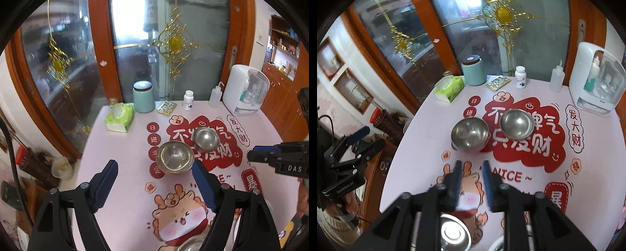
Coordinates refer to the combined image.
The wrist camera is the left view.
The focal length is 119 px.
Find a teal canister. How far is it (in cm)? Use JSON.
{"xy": [143, 99], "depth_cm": 54.2}
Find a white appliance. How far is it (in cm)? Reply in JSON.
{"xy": [245, 90], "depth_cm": 47.1}
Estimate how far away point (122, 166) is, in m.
0.409
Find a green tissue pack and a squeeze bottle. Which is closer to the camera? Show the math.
Green tissue pack: at (120, 119), depth ~ 49.3 cm
Squeeze bottle: at (215, 96), depth ~ 57.7 cm
Compare the depths: 49.3 < 57.7
Closer to the camera: green tissue pack
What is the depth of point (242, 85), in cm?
43.3
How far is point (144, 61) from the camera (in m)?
0.524
